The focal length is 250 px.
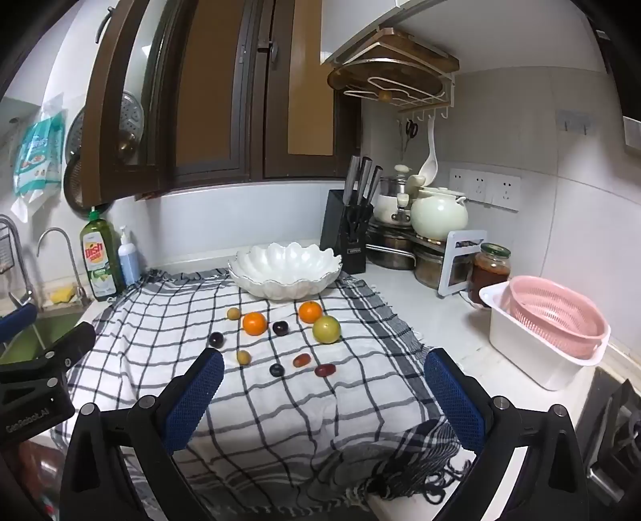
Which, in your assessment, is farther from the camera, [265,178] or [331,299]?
[265,178]

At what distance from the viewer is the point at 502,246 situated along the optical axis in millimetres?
549

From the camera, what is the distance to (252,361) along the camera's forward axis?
367 mm

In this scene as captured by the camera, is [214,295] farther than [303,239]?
No

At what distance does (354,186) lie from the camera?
62.8cm

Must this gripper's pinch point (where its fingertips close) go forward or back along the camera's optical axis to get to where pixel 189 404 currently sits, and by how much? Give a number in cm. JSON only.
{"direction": "back", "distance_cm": 5.6}

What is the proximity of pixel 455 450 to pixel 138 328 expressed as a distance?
59.5 centimetres

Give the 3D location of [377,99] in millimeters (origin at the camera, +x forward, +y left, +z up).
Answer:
(586, -159, 527)

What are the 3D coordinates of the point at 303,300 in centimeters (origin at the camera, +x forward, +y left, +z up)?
(55.4, 4.6, -5.5)

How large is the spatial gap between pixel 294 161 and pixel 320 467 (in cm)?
82.0

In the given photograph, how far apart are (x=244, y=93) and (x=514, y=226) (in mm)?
948

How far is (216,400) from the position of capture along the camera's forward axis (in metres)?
0.28

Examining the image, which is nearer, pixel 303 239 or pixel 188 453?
pixel 188 453

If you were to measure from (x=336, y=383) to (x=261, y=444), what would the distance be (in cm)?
13.4

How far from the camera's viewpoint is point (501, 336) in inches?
13.93

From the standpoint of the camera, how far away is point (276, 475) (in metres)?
0.23

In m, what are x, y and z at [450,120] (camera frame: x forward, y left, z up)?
(0.595, -0.403, 0.496)

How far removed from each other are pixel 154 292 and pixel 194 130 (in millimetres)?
558

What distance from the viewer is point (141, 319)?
44.4 cm

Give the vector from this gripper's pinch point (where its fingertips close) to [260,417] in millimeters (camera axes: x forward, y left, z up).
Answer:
(139, 81, -141)

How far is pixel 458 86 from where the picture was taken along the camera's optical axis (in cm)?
51.5

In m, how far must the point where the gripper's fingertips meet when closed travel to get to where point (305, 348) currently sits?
0.29

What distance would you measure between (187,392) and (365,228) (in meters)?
0.65

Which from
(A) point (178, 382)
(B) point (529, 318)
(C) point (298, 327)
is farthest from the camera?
(C) point (298, 327)

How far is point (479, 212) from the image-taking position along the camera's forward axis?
23.55 inches

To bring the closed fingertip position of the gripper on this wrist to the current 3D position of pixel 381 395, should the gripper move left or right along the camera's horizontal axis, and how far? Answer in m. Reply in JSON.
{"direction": "right", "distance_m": 0.078}

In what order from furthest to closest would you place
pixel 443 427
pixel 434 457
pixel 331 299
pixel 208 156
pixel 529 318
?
pixel 208 156 > pixel 331 299 > pixel 529 318 > pixel 443 427 > pixel 434 457
